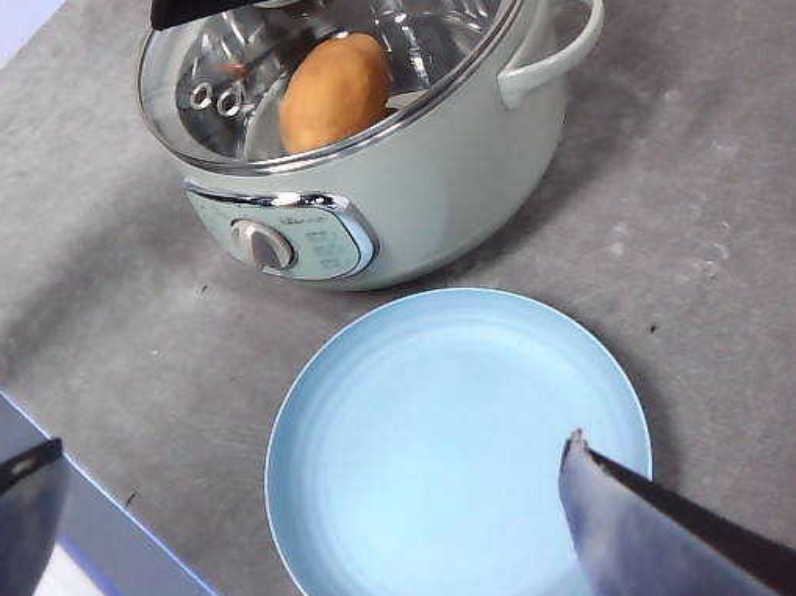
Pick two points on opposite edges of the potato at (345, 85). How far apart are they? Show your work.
Physical size ≈ 7.4 cm
Edges: (279, 107), (389, 71)
Apparent size = √((389 - 279)² + (107 - 71)²) = 116 px
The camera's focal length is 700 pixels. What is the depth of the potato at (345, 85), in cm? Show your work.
Distance from the camera = focal length × physical size / apparent size = 700 × 7.4 / 116 = 44.7 cm
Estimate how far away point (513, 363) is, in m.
0.396
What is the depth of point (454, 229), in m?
0.401
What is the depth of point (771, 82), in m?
0.425
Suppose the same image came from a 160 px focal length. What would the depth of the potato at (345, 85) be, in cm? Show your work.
Distance from the camera = focal length × physical size / apparent size = 160 × 7.4 / 116 = 10.2 cm
